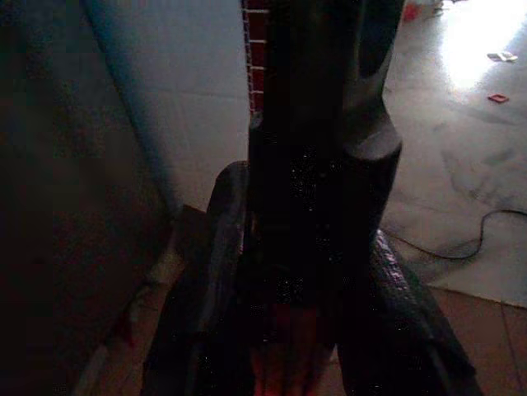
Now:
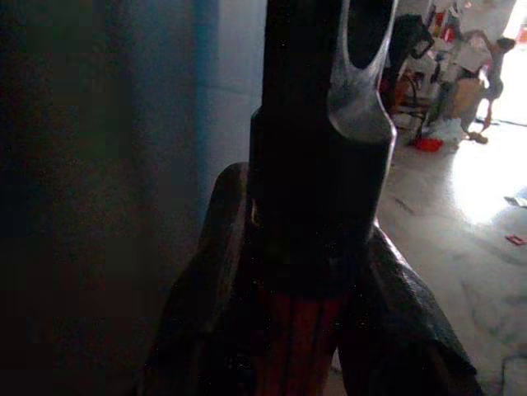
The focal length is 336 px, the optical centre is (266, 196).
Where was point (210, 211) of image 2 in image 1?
on the gripper
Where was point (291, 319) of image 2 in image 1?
on the gripper
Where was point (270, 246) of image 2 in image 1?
on the gripper
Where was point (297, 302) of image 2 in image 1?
on the gripper
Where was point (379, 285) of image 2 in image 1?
on the gripper
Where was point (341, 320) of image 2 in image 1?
on the gripper
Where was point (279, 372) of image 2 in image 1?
on the gripper
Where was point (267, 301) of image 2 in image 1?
on the gripper
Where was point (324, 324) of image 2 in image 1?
on the gripper
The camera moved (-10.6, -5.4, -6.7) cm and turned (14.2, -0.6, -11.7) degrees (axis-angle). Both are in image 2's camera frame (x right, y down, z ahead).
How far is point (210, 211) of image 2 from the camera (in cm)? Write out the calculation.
In image 1: it moves with the camera, so can't triangulate
Estimated depth: about 8.1 cm
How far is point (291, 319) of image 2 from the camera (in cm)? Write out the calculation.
In image 1: it moves with the camera, so can't triangulate
Estimated depth: about 6.4 cm
